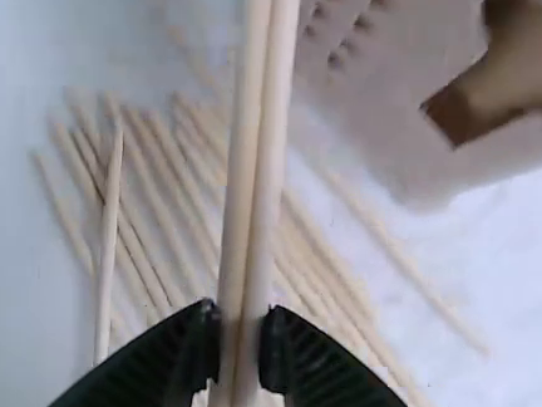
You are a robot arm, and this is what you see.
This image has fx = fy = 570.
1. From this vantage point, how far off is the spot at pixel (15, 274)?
Roughly 0.229 m.
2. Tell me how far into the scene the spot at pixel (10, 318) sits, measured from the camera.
Roughly 0.226 m.
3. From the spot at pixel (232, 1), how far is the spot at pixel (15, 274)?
Roughly 0.165 m.
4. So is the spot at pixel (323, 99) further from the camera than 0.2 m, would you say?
Yes.
